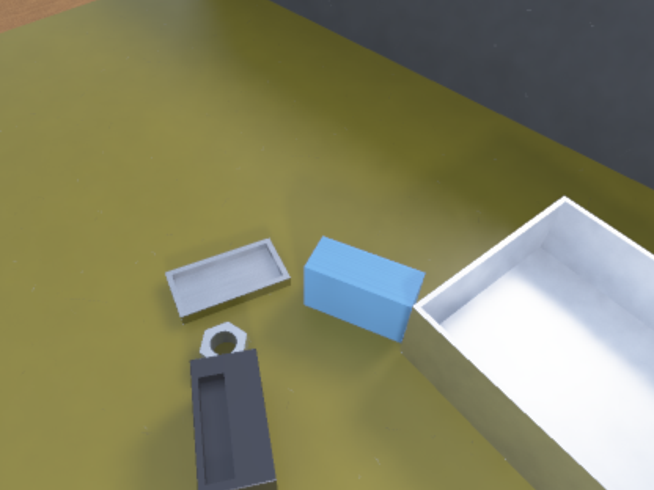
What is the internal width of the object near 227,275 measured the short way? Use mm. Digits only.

47

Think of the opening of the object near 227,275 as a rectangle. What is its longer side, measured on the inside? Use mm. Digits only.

102

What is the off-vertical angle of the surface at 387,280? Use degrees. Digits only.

90

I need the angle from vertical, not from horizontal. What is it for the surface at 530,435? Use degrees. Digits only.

0

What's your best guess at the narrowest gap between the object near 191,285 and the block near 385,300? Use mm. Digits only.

23

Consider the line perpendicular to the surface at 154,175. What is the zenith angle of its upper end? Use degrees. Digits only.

0

